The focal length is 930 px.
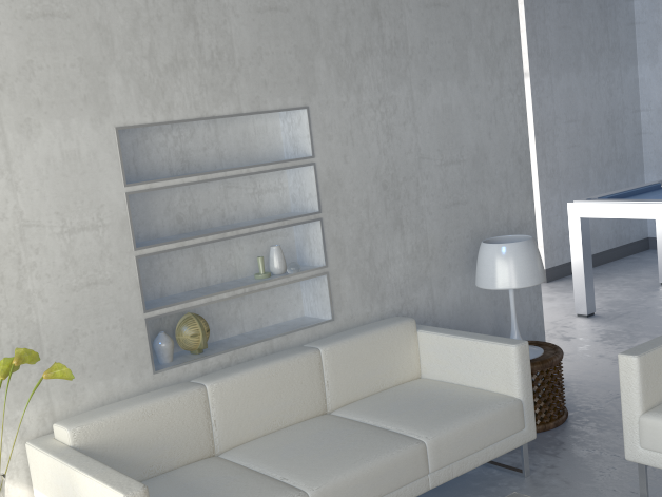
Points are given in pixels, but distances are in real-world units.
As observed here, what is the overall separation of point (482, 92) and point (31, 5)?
7.81 feet

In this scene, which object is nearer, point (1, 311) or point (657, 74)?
point (1, 311)

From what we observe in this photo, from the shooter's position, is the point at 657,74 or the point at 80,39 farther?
the point at 657,74

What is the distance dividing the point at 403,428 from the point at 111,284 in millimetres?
1275

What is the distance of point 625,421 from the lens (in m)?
3.61

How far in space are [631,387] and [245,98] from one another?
6.46 ft

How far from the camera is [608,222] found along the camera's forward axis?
27.4ft

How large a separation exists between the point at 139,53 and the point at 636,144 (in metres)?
6.06

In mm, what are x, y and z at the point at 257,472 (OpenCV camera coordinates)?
(-269, 824, 3450)

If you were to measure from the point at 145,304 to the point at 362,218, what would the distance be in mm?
1109

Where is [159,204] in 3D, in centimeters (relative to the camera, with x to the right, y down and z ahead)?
(-72, -19, 400)

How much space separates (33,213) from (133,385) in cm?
78

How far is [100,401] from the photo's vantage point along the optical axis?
3.64 meters

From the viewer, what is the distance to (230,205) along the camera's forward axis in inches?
166

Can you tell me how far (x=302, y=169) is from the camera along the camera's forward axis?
4295 mm

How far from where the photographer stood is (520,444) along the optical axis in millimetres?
3931

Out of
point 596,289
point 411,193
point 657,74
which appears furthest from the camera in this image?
point 657,74

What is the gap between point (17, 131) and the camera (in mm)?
3400

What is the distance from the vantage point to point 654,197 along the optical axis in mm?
6444

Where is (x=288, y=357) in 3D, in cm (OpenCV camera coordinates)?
(-18, 45, 391)

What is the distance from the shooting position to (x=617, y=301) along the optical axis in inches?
272

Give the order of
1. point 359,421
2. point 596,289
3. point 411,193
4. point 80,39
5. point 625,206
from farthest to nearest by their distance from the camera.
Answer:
point 596,289 > point 625,206 > point 411,193 > point 359,421 > point 80,39
